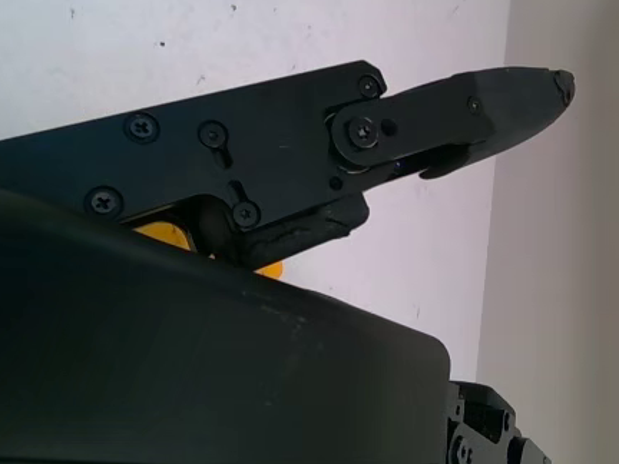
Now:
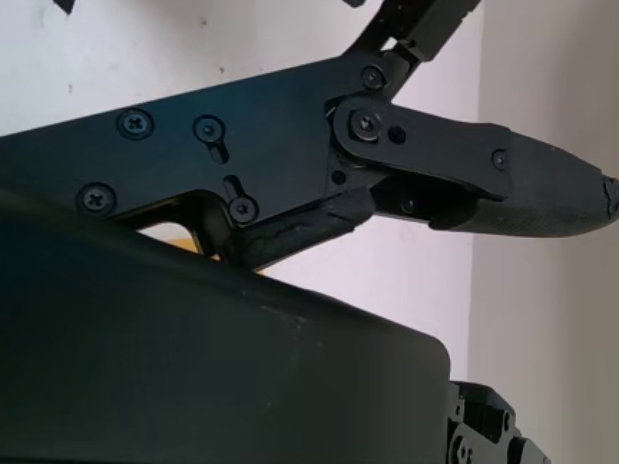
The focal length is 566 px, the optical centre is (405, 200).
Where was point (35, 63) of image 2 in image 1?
out of view
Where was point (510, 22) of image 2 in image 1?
out of view
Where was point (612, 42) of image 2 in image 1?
out of view
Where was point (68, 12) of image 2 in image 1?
out of view
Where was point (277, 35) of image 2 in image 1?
out of view
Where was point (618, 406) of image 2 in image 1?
out of view
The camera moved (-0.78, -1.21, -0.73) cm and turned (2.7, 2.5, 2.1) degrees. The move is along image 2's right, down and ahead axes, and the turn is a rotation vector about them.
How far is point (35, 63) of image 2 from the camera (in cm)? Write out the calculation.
In image 1: out of view, so can't triangulate
Estimated depth: about 19.7 cm
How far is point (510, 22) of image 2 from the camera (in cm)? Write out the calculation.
In image 1: out of view, so can't triangulate
Estimated depth: about 79.2 cm
